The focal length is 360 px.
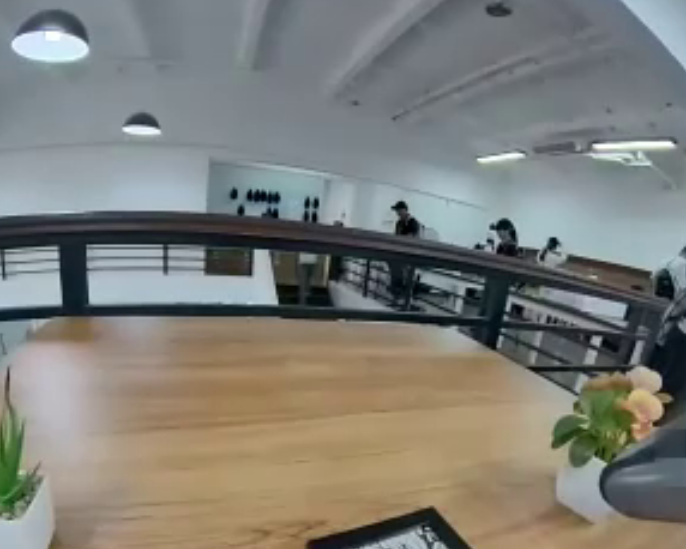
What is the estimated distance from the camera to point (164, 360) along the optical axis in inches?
20.47

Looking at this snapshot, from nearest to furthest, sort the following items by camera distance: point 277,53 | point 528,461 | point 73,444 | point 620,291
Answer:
point 73,444, point 528,461, point 620,291, point 277,53

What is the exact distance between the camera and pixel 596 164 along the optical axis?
475.8cm

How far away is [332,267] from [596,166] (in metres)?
4.368

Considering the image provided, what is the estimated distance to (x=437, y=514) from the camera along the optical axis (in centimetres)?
23.5

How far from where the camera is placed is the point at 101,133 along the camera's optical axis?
4867mm

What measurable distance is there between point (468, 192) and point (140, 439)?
22.013 feet

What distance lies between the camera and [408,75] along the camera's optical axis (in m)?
4.829

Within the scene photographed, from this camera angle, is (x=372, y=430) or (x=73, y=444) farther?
(x=372, y=430)

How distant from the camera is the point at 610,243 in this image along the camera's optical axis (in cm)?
446.9

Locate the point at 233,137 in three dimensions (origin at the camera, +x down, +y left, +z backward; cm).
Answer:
(-209.2, 162.5, -553.9)

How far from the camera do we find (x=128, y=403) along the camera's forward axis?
381mm

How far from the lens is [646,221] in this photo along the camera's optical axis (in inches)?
160.96

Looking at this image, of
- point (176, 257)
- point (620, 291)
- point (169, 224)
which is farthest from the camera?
point (176, 257)

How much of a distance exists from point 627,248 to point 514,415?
525.7 centimetres

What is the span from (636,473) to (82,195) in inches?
249.56

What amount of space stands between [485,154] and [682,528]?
22.177 ft

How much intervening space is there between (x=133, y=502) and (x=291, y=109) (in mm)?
6009

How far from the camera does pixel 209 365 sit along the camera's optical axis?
521 mm

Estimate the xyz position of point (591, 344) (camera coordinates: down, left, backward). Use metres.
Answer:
(0.371, -1.609, -2.013)

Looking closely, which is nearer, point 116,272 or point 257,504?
point 257,504

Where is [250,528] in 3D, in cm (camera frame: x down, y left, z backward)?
(18.1, 7.4, -21.8)

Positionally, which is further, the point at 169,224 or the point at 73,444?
the point at 169,224
